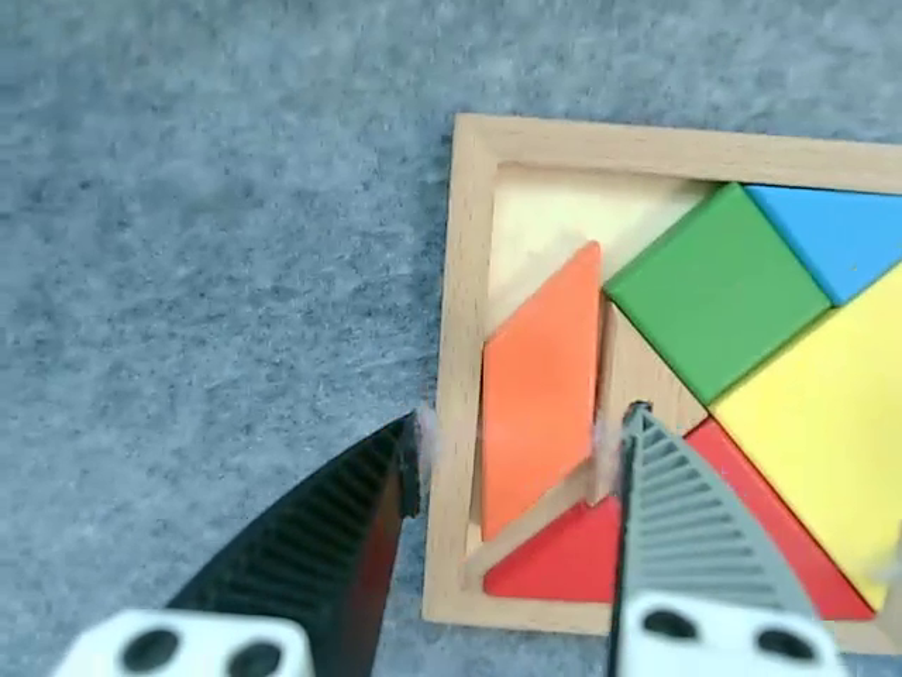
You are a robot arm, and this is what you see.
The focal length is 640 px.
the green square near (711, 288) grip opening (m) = 0.035
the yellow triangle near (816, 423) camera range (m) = 0.145
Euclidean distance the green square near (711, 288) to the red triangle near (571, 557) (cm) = 7.0
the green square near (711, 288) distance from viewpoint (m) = 0.139
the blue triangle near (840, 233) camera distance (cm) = 13.7
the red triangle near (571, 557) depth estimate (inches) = 6.0
